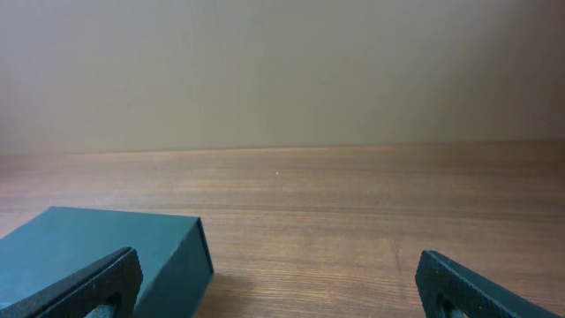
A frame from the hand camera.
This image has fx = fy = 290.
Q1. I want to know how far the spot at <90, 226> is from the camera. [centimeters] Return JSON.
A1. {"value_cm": 29.7}

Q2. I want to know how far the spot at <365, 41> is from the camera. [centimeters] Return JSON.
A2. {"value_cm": 52.5}

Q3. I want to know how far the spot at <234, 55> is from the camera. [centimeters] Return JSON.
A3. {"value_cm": 56.9}

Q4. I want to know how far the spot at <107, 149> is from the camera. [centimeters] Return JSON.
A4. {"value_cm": 71.5}

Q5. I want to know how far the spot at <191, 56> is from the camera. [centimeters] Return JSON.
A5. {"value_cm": 58.0}

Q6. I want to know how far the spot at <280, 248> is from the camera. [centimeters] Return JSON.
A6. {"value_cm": 36.0}

